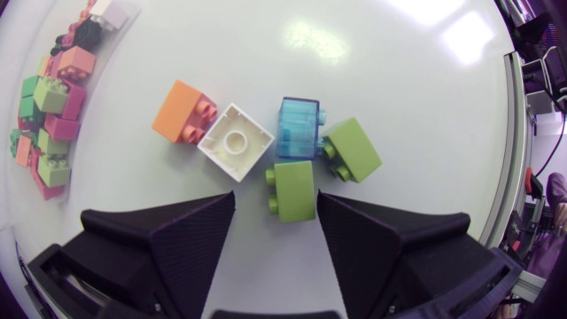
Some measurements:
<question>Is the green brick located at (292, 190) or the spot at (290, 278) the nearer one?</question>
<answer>the green brick located at (292, 190)</answer>
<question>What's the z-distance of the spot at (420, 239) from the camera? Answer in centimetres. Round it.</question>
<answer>4cm</answer>
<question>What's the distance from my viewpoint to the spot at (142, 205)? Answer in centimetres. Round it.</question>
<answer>13cm</answer>
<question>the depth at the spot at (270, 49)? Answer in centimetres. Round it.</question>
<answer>13cm</answer>
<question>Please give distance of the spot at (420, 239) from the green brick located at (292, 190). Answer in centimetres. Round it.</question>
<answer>7cm</answer>
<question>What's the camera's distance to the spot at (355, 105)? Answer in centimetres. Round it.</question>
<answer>13cm</answer>
